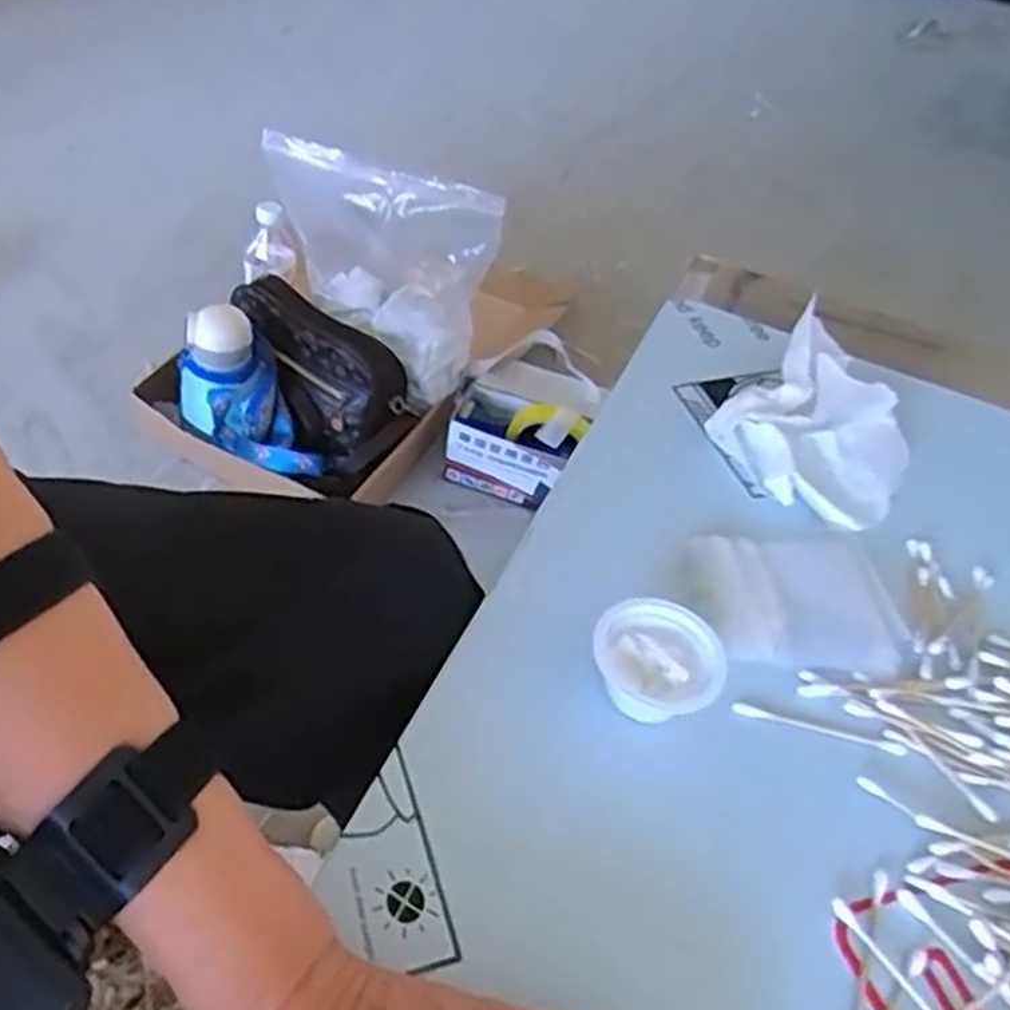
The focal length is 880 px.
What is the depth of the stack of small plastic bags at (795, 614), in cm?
42.3
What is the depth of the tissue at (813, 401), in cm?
49.0
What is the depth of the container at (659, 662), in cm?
38.6
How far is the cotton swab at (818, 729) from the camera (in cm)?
38.5
